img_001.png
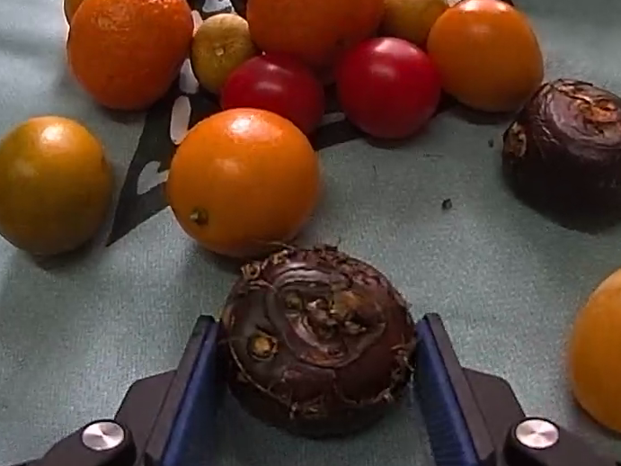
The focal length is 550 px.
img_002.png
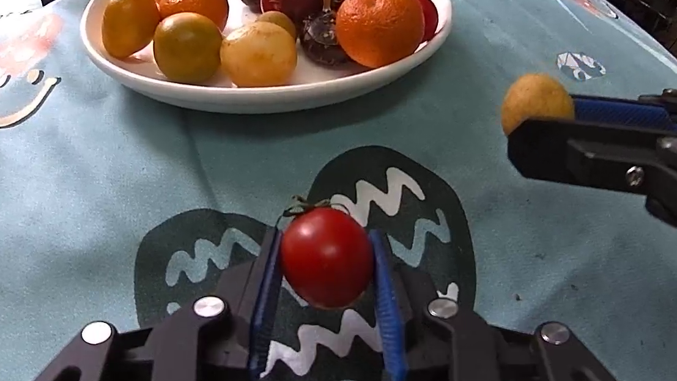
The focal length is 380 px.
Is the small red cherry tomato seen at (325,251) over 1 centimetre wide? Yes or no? yes
